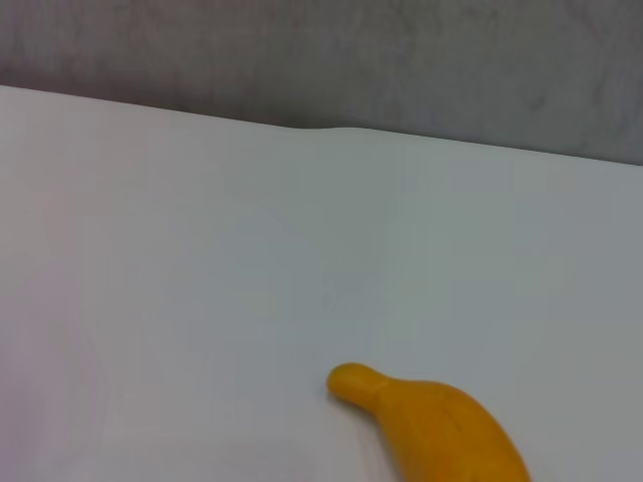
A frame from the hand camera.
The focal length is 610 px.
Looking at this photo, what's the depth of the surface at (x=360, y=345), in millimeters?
The depth is 292 mm.
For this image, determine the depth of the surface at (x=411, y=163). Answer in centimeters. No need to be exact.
Its depth is about 49 cm.
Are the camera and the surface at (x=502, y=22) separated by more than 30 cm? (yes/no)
yes
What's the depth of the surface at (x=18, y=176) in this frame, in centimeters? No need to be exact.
41 cm or so.
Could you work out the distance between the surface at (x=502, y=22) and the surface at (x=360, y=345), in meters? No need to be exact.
Looks like 0.30 m.
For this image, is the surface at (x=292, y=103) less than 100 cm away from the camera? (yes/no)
yes
